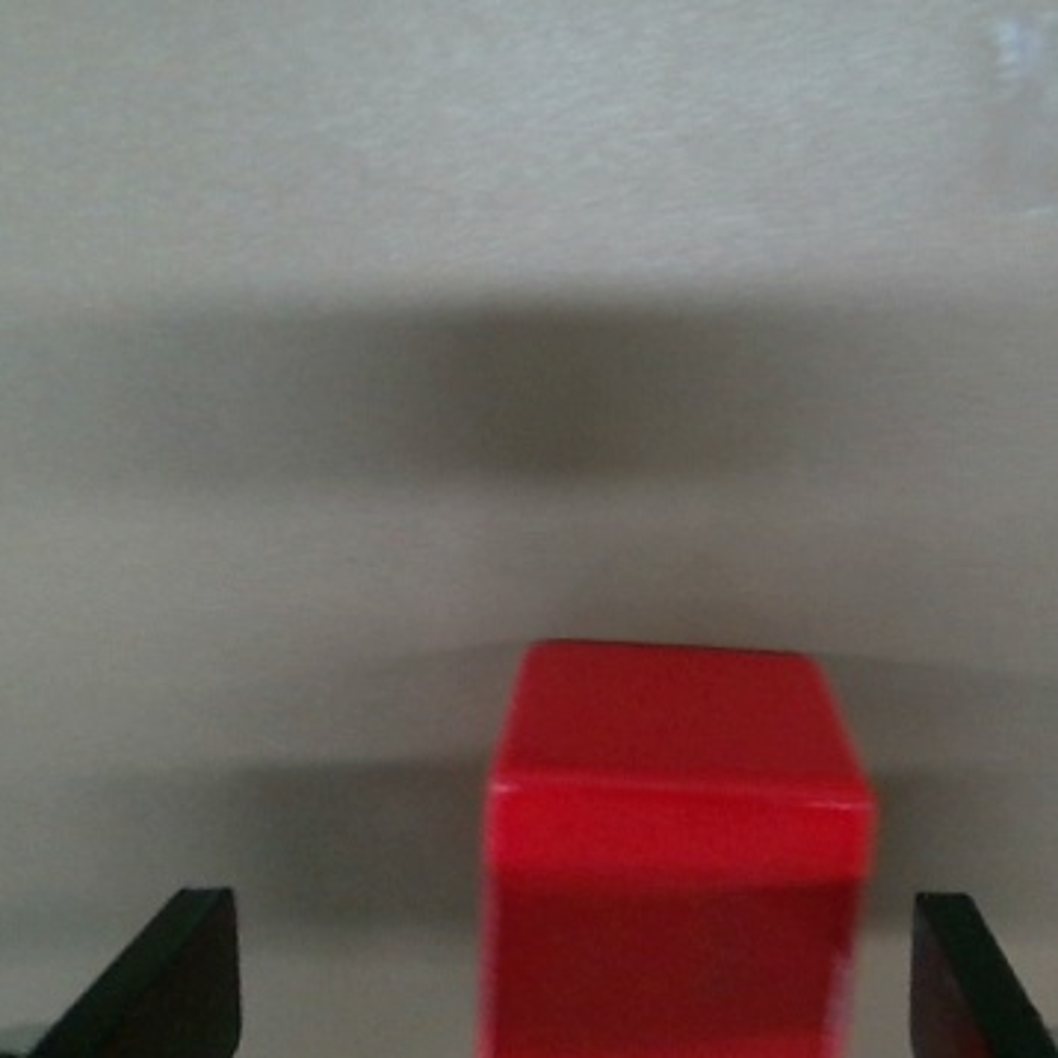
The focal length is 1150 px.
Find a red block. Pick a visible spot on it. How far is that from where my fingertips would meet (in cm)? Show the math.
Where the fingertips would meet: pixel (578, 918), depth ≈ 16.4 cm
Red block: pixel (678, 820), depth ≈ 14.8 cm
Ahead = object depth - fingertip depth = 14.8 - 16.4 = -1.6 cm
Right of the fingertips ≈ 1.4 cm
Down from the fingertips ≈ -1.9 cm
Distance = sqrt(ahead^2 + right^2 + down^2) = sqrt((-1.6)^2 + 1.4^2 + (-1.9)^2) = 2.9 cm
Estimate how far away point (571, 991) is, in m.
0.153
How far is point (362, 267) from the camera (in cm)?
17.8
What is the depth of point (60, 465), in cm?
18.4
